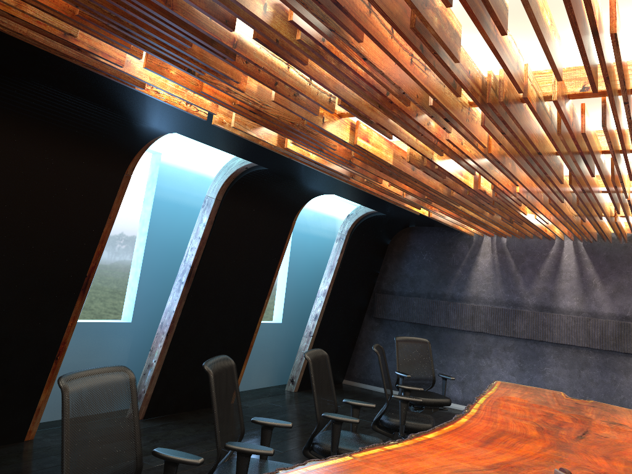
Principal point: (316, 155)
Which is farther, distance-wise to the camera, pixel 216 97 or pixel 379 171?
pixel 379 171

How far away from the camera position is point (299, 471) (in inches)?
112

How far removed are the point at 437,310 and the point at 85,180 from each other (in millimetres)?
6843

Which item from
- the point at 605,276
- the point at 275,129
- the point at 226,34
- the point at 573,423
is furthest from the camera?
the point at 605,276

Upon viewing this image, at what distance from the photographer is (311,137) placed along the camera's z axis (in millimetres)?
4341

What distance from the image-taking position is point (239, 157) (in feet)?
21.4

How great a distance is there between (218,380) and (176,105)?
1.91 metres

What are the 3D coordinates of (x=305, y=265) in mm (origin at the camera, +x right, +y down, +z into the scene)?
(-205, 2086, 10272)

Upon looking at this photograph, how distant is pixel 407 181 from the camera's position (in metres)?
5.64

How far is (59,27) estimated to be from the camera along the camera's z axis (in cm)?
283

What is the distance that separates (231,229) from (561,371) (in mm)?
5736

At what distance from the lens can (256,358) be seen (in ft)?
29.4

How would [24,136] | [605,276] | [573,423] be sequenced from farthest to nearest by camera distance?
[605,276] > [573,423] > [24,136]

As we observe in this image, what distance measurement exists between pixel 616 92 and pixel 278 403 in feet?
22.2

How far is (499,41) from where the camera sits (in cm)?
254

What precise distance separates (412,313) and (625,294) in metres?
3.49

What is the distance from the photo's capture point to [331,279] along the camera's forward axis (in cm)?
919

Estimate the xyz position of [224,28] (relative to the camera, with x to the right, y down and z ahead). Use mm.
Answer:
(-469, -650, 2767)

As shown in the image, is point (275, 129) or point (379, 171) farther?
point (379, 171)

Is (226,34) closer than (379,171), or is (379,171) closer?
(226,34)

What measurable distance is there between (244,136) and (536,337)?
669cm

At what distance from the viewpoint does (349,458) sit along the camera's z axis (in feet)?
10.3

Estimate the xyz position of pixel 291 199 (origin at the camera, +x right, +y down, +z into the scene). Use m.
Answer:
(-0.34, 0.61, 7.57)
